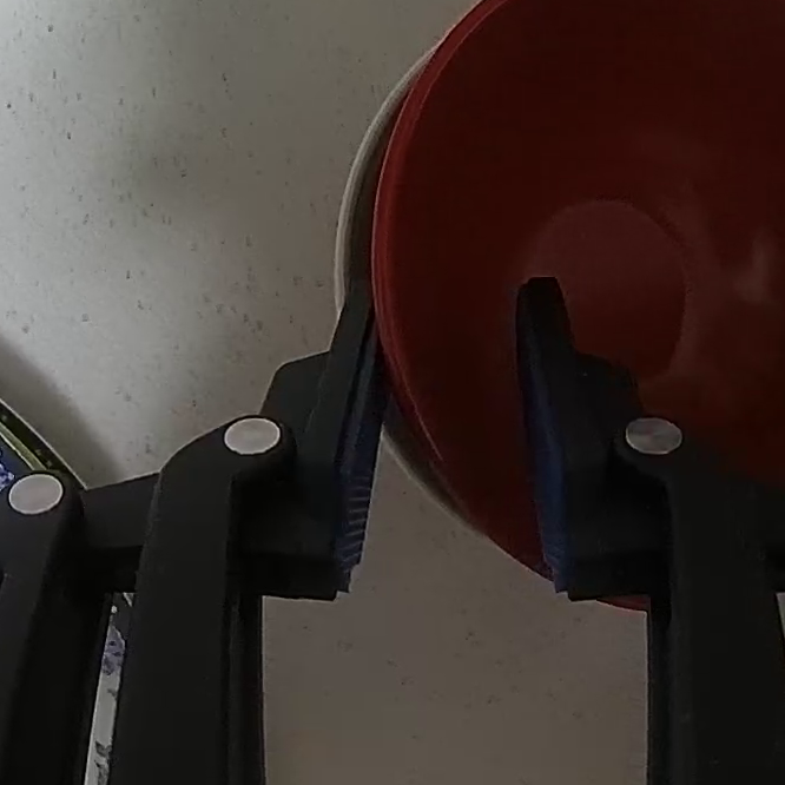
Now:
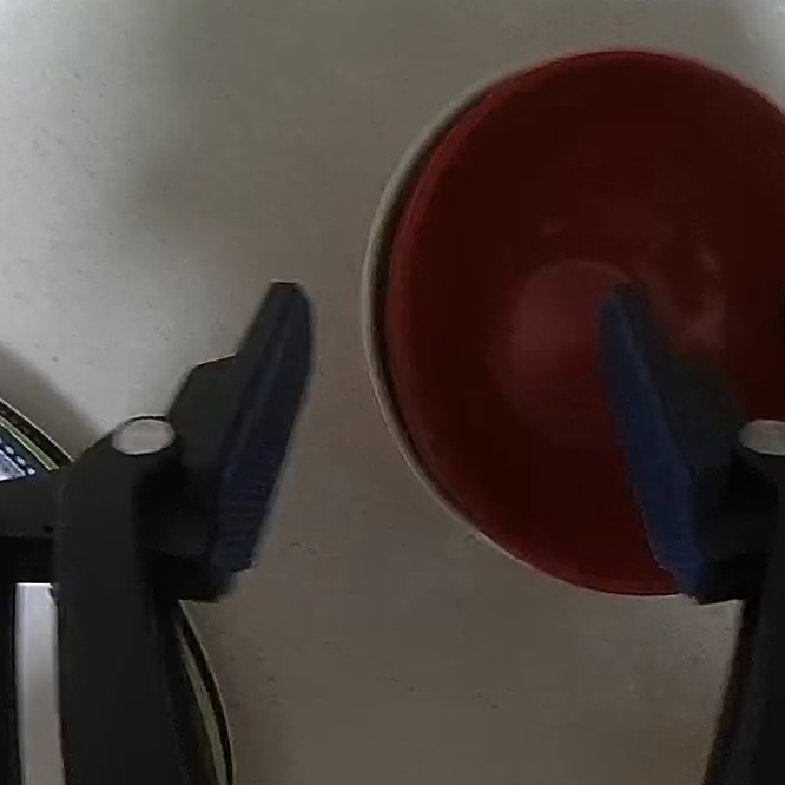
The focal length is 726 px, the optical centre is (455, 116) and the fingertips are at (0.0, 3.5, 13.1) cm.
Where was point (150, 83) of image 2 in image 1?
[132, 40]
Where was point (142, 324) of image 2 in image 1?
[121, 295]
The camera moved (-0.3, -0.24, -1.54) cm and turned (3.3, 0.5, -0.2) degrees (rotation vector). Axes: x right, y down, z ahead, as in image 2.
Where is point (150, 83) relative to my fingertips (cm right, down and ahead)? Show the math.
In image 1: (132, 40)
Lens distortion: too large to triangulate
Depth by eye ≈ 22.7 cm
Right of the camera ≈ -10.2 cm
Down from the camera ≈ -1.1 cm
Offset = (right, down, depth) - fingertips = (-10.2, -1.1, 22.7) - (0.0, 3.5, 13.1) = (-10.2, -4.6, 9.6) cm
Would closing now pinch that exact spot? no
